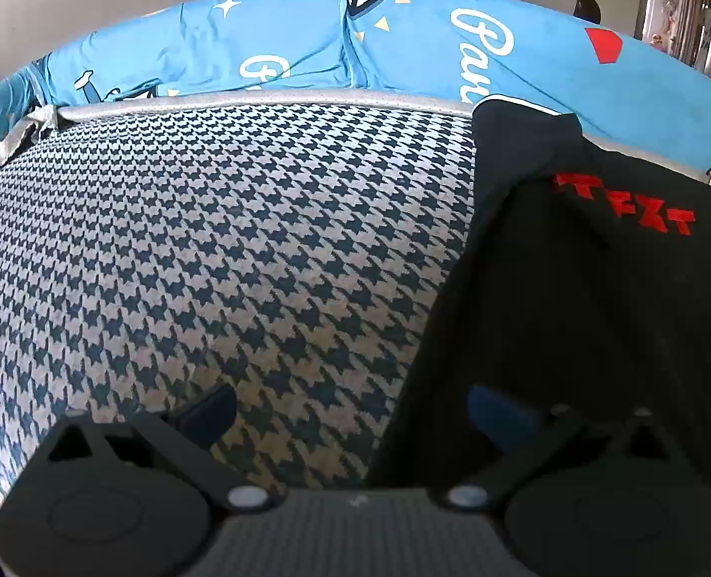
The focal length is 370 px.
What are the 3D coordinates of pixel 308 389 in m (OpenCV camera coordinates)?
(-0.022, 0.049, 0.174)

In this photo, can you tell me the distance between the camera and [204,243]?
0.26 meters

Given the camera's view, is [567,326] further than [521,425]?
Yes

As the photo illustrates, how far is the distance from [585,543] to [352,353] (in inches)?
6.04

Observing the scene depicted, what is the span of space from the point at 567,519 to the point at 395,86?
475mm

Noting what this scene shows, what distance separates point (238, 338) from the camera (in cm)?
19.6

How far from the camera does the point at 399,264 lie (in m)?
0.24

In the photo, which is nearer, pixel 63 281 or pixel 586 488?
pixel 586 488

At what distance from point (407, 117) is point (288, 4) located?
0.794ft

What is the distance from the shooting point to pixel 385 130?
363mm

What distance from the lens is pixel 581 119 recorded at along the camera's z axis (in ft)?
1.25

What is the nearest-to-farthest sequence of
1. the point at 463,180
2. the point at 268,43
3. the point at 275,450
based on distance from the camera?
the point at 275,450 → the point at 463,180 → the point at 268,43

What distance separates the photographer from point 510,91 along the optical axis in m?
0.40

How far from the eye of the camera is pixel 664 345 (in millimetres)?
168

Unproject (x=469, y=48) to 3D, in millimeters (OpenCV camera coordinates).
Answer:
(140, -298, 377)

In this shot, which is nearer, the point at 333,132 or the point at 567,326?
the point at 567,326

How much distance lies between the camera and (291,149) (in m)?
0.34

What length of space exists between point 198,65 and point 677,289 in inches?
24.74

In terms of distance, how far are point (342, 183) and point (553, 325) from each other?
7.86 inches

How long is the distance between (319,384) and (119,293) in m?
0.16

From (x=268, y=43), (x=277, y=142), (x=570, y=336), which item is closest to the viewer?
(x=570, y=336)

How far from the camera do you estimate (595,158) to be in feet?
0.85

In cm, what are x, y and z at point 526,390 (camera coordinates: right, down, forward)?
(7.9, 4.6, 15.4)
